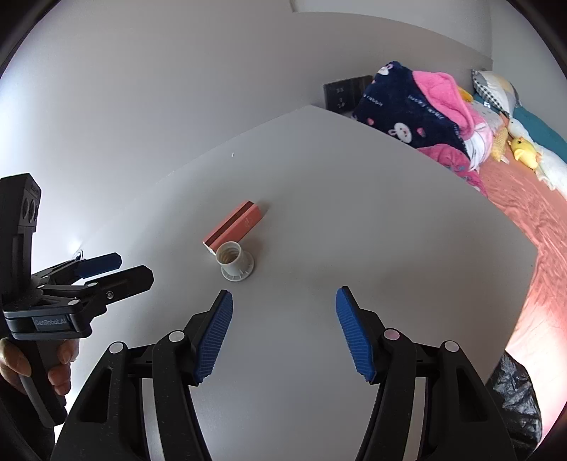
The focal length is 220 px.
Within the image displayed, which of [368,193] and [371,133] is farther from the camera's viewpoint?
[371,133]

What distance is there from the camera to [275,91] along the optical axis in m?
0.347

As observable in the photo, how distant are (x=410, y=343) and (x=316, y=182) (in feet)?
0.703

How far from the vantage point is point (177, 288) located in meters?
0.204

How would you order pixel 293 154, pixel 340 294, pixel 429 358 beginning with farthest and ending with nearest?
pixel 293 154 > pixel 340 294 > pixel 429 358

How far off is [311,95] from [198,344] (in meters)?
0.480

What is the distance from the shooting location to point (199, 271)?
0.210 m

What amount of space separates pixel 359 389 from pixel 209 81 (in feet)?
1.417

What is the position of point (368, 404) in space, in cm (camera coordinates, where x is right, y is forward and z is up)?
(6.1, 11.5, -12.1)

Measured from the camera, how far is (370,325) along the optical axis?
3.25 inches

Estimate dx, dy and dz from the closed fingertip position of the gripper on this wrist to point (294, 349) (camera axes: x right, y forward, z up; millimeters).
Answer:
(7, 23, -48)

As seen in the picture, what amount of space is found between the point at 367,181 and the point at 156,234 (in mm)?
279

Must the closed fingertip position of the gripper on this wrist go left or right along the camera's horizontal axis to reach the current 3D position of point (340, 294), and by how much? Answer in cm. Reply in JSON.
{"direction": "right", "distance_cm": 3.0}

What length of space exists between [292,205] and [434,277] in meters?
0.165

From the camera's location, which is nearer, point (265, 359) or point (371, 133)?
point (265, 359)

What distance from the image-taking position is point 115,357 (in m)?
0.055

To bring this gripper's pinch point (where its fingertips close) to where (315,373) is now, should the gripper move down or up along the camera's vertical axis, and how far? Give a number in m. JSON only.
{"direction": "down", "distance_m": 0.063}

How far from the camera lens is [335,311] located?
0.538 feet

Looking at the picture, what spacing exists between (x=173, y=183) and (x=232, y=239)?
193mm

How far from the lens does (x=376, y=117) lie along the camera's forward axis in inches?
15.40

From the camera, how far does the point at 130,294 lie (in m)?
0.115

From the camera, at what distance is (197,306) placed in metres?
0.188

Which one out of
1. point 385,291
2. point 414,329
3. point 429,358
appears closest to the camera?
point 429,358

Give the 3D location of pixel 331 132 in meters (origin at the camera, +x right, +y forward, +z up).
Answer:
(0.077, 0.317, 0.172)

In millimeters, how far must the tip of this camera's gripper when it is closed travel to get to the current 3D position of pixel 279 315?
50

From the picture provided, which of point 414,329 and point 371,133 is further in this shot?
point 371,133

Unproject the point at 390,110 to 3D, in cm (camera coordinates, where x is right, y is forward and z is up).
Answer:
(22.5, 36.0, 27.2)
